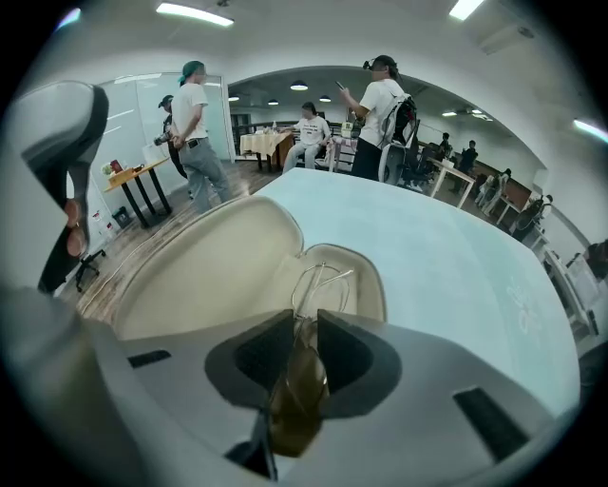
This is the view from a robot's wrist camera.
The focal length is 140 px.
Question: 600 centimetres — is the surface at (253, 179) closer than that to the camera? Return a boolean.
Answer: True

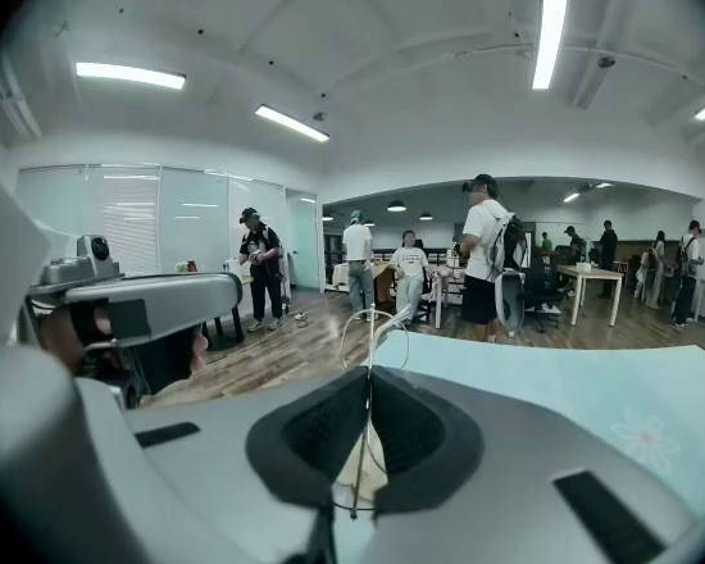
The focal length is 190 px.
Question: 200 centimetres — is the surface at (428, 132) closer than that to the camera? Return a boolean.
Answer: False

